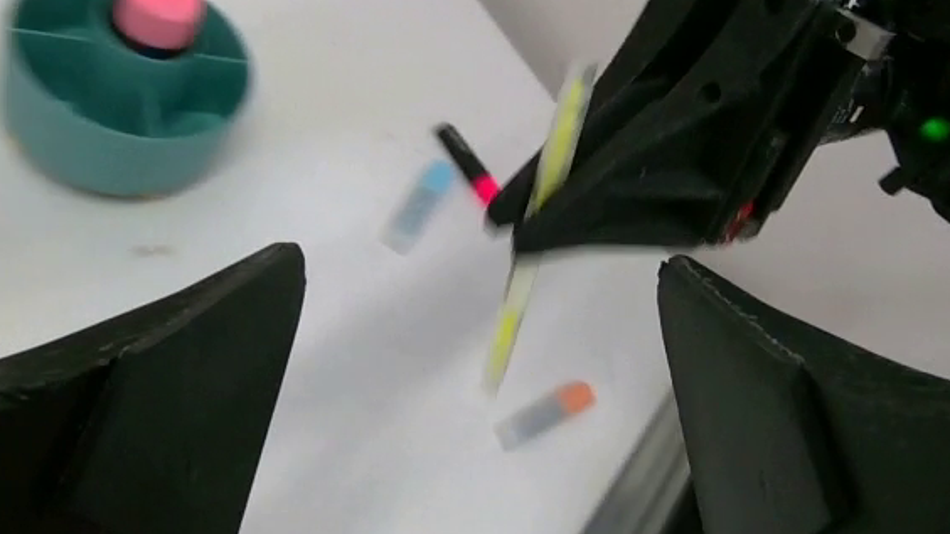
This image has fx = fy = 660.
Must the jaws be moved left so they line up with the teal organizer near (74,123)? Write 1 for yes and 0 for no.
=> 1
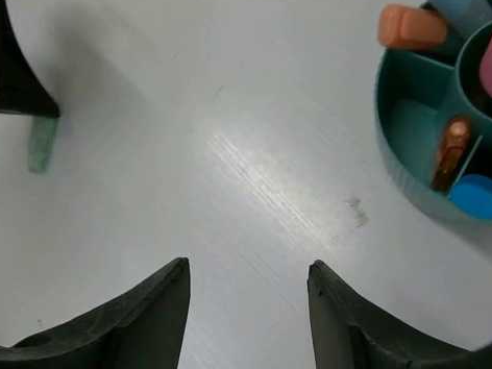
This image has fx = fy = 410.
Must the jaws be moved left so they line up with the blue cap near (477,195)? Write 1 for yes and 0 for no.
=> 0
